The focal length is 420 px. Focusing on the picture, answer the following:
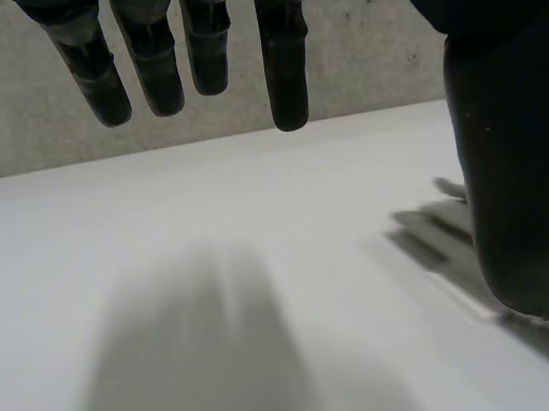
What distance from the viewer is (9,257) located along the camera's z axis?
0.372 m

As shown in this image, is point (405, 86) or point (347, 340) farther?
point (405, 86)

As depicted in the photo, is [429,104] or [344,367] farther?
[429,104]

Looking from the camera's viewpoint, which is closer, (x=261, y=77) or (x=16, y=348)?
(x=16, y=348)

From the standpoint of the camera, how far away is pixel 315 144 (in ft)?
1.853

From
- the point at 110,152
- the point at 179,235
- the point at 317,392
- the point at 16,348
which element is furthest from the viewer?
the point at 110,152

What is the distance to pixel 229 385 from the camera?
20.2 centimetres

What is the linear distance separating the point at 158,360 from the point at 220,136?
48.6 cm

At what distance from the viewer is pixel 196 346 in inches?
9.12

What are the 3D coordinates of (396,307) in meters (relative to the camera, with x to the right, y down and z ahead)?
(0.070, 0.059, 0.238)

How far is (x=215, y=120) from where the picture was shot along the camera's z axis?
0.664 meters

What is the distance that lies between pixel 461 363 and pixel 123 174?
1.556 ft

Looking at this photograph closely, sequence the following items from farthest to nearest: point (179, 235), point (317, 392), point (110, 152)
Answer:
point (110, 152)
point (179, 235)
point (317, 392)

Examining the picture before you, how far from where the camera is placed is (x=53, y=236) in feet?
1.315

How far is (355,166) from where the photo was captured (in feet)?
1.509

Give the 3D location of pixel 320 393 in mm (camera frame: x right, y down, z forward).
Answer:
(21, 87, 190)

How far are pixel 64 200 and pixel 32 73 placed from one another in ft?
0.715

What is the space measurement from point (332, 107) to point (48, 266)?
49.7cm

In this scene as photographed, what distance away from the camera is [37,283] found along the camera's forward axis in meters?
0.321

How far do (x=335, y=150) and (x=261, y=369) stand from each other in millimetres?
361

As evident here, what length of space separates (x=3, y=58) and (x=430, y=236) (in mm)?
588

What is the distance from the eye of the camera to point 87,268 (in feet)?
1.092

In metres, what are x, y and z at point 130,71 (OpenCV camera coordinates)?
(-0.204, -0.190, 0.612)
